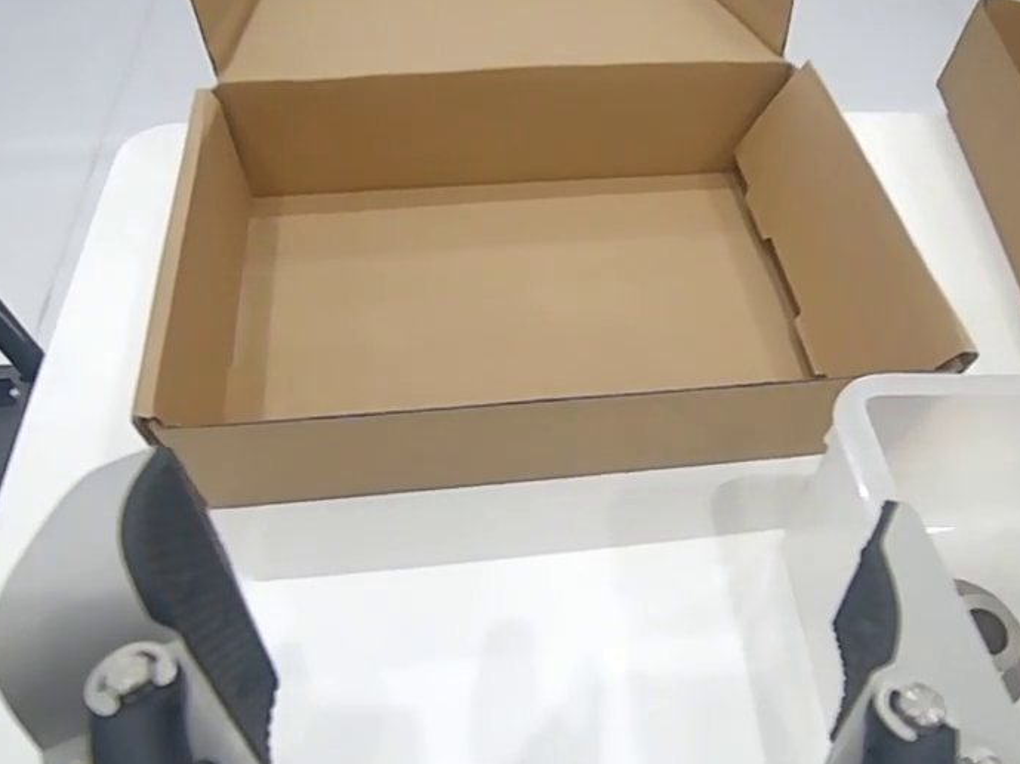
Need to know how long the cardboard box seen at (x=666, y=289) is before moving on.
About 31.5 cm.
How far does the camera sit from the cardboard box seen at (x=666, y=289)?
Roughly 38.0 cm from the viewpoint.
